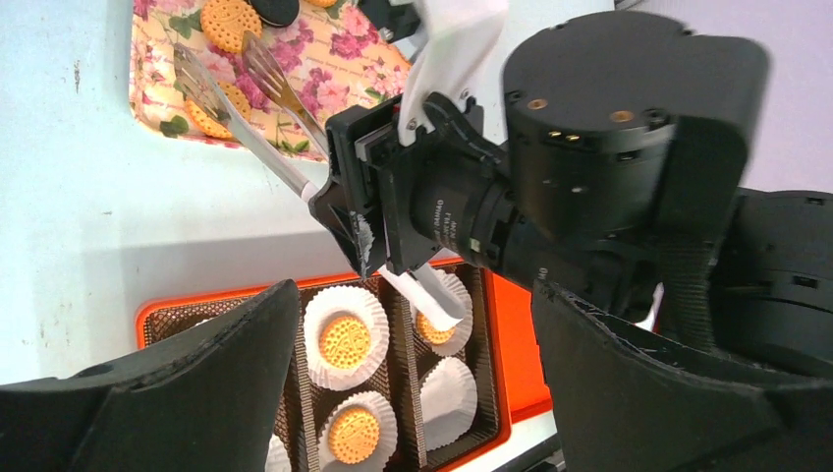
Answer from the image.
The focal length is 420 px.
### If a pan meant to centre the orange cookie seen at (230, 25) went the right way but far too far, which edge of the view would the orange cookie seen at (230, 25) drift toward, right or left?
right

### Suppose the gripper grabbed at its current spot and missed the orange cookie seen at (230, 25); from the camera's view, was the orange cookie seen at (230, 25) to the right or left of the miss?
left

